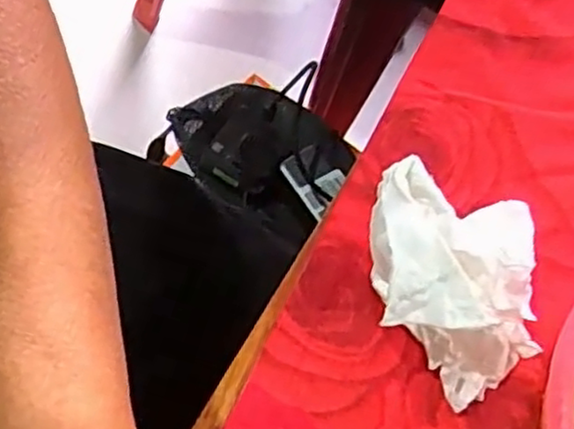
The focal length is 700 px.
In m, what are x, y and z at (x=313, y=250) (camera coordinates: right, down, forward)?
(0.012, 0.017, 0.324)

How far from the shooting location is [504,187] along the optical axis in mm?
361

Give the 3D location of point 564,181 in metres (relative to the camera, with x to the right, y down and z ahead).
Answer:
(0.136, -0.017, 0.364)

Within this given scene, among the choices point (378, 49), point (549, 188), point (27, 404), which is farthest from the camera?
point (378, 49)

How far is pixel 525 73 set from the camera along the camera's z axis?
384 millimetres

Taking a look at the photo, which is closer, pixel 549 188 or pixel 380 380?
pixel 380 380

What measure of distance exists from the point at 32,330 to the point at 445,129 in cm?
23.5

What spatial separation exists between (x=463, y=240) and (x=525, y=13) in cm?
16.9

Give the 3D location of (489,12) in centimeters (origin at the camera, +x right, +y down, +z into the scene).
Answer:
(10.8, -10.9, 38.8)

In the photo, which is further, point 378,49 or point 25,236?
point 378,49

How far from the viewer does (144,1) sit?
0.899 meters

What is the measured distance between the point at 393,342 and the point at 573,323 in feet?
0.238

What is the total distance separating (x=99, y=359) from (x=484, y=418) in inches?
6.94

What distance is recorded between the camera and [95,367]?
20.4 centimetres

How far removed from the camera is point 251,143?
27.90 inches

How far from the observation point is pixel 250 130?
2.358 ft

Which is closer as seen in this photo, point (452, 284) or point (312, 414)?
point (452, 284)

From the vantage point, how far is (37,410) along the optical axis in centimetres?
19.1

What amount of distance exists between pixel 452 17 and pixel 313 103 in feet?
1.240

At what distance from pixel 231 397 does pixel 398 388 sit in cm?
7.3

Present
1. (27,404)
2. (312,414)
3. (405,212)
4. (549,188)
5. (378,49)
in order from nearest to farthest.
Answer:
1. (27,404)
2. (405,212)
3. (312,414)
4. (549,188)
5. (378,49)

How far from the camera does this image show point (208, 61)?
3.100ft

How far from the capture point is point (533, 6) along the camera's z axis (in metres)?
0.397
